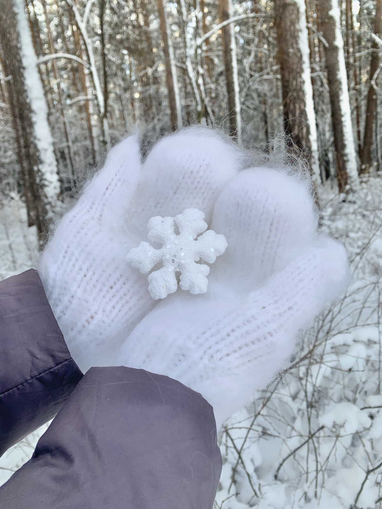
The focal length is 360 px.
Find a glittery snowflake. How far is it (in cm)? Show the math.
Location: (178, 253)
Endpoints: (147, 279), (207, 227)
Apparent span = sqrt((207 - 147)^2 + (279 - 227)^2) = 79 px
Actual span ≈ 6.2 cm
Distance from the camera = focal length * actual span / apparent span = 360 * 6.2 / 79 = 28.3 cm
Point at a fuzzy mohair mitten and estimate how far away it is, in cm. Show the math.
Location: (246, 296)
Endpoints: (187, 384), (309, 194)
Apparent span = sqrt((309 - 187)^2 + (384 - 194)^2) = 226 px
Actual span ≈ 16.4 cm
Distance from the camera = focal length * actual span / apparent span = 360 * 16.4 / 226 = 26.1 cm
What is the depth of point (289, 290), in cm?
25.3
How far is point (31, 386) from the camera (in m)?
0.241
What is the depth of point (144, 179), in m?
0.303
